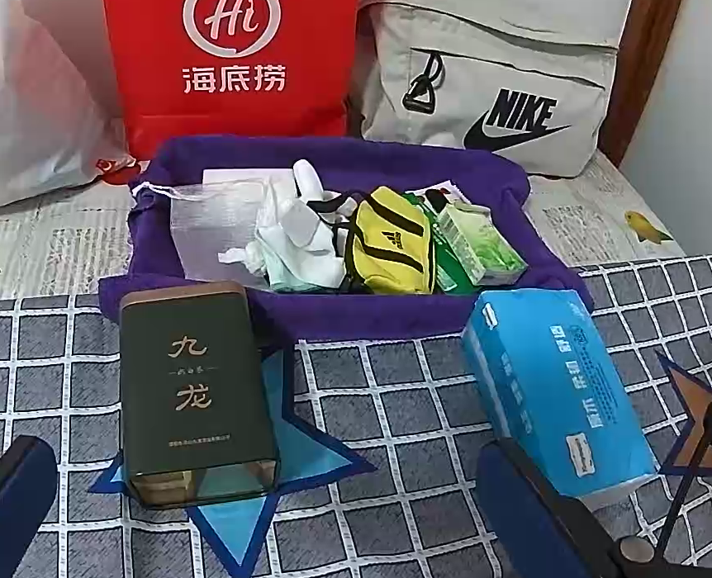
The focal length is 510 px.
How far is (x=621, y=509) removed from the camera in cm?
30.4

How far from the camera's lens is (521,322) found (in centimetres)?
33.2

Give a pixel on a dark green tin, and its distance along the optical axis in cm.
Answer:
(197, 393), 25.2 cm

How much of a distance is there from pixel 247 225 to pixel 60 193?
20.8 centimetres

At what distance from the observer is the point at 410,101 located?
48.4cm

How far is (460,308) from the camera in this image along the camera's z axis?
1.201ft

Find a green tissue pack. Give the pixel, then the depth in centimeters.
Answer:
(482, 240), 40.9 centimeters

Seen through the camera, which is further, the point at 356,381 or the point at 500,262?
the point at 500,262

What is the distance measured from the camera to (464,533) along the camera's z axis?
0.927 feet

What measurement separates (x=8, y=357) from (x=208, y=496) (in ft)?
0.577

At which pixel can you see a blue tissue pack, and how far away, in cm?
(557,393), 29.7 cm

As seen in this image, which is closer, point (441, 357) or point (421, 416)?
point (421, 416)

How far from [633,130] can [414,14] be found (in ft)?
1.633

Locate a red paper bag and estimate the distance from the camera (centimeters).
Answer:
(230, 13), 38.6 centimeters

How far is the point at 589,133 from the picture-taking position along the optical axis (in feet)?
1.834

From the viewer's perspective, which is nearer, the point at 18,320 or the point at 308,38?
the point at 18,320

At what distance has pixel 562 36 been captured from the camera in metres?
0.502

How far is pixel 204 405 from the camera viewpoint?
0.249 meters

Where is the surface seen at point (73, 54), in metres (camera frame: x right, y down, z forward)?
(-0.313, -0.276, 0.472)

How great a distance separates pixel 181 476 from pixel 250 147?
32.9cm

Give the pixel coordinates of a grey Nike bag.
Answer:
(491, 87)

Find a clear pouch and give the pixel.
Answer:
[206,224]

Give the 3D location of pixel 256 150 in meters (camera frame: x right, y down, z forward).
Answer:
(-0.092, -0.133, 0.467)
